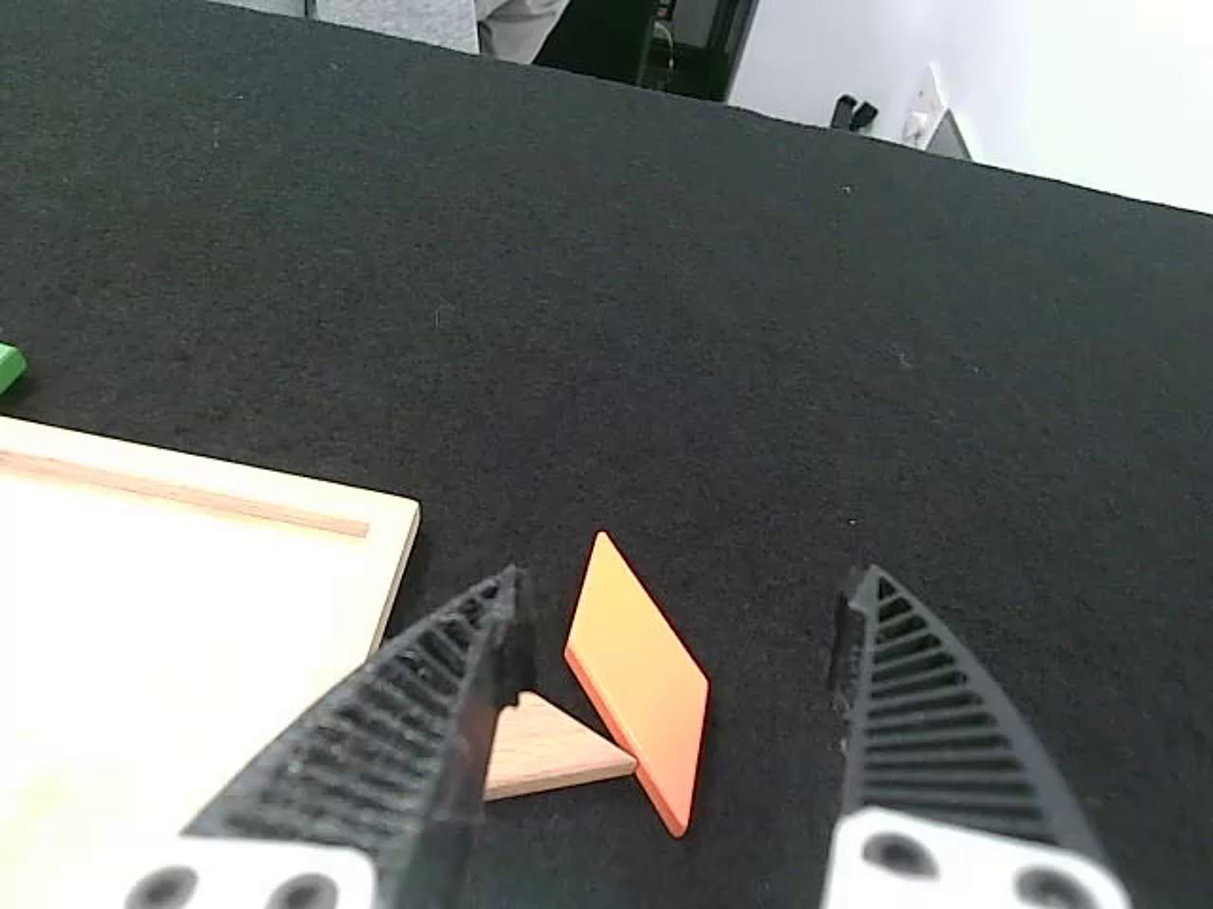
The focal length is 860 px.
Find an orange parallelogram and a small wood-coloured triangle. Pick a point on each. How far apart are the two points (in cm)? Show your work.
Orange parallelogram: pixel (635, 684), depth ≈ 19.0 cm
Small wood-coloured triangle: pixel (552, 748), depth ≈ 18.2 cm
Difference across the image ≈ 2.1 cm
Depth difference = 19.0 - 18.2 = 0.8 cm
Total distance = √(difference across the image² + depth difference²) = √(2.1² + 0.8²) = 2.2 cm
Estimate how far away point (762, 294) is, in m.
0.29
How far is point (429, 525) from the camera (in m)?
0.22
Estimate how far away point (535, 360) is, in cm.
26.0
